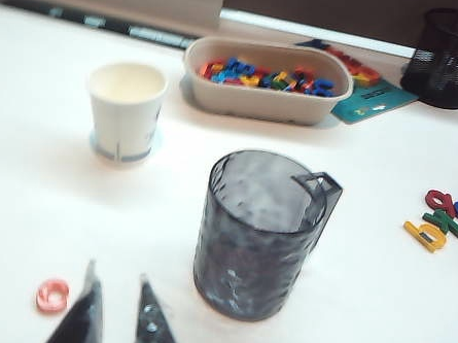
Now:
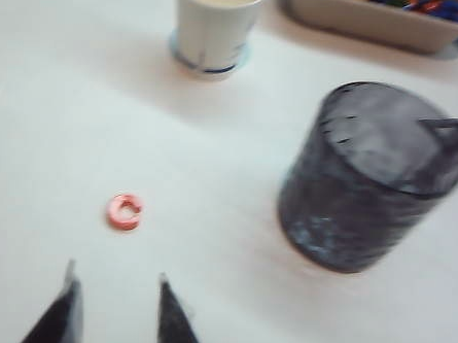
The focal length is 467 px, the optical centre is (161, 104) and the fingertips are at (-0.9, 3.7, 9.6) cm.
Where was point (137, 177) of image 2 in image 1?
[63, 263]
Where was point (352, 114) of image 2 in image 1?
[241, 179]
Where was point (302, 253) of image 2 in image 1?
[217, 310]
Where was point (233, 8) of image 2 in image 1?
[138, 103]
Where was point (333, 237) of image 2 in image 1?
[237, 287]
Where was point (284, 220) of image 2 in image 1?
[198, 282]
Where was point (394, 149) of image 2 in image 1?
[280, 205]
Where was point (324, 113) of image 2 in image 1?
[216, 180]
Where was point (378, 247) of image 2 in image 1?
[274, 290]
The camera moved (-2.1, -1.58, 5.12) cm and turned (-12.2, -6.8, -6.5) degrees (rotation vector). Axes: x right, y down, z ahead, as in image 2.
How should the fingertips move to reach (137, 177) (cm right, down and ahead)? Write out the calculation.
Match in image 1: (63, 263)
Lens distortion: small
With the camera's turn undone = (63, 263) rotated by (12.2, 6.8, 6.5) degrees = (112, 148)
Parallax in y = 148 - 177 = -29 px
Pixels from centre = 148 - 104 = 44 px
Depth = (focal length * move down - pixels from centre * move ahead) / parallax = (467 * (-1.58) - 44 * 5.12) / (-29) = (-737.86 - 225.28) / (-29) = -963.14 / (-29) = 33.2 cm
Right of the camera = (x - centre x) * depth / focal length = (137 - 161) * 33.2 / 467 = -1.7 cm
Down from the camera = (y - centre y) * depth / focal length = (177 - 104) * 33.2 / 467 = 5.2 cm
From the fingertips = (right, down, depth) - fingertips = (-1.7, 5.2, 33.2) - (-0.9, 3.7, 9.6) = (-0.8, 1.5, 23.6) cm
Between the fingers? no
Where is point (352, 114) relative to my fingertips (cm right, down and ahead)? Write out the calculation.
Match in image 1: (241, 179)
Lens distortion: small
With the camera's turn undone = (241, 179) rotated by (12.2, 6.8, 6.5) degrees = (295, 92)
Parallax in x = 295 - 352 = -57 px
Pixels from centre = 295 - 161 = 134 px
Depth = (focal length * move right - pixels from centre * move ahead) / parallax = (467 * (-2.1) - 134 * 5.12) / (-57) = (-980.7 - 686.08) / (-57) = -1666.78 / (-57) = 29.2 cm
Right of the camera = (x - centre x) * depth / focal length = (352 - 161) * 29.2 / 467 = 11.9 cm
Down from the camera = (y - centre y) * depth / focal length = (114 - 104) * 29.2 / 467 = 0.6 cm
From the fingertips = (right, down, depth) - fingertips = (11.9, 0.6, 29.2) - (-0.9, 3.7, 9.6) = (12.8, -3.1, 19.6) cm
Between the fingers? no
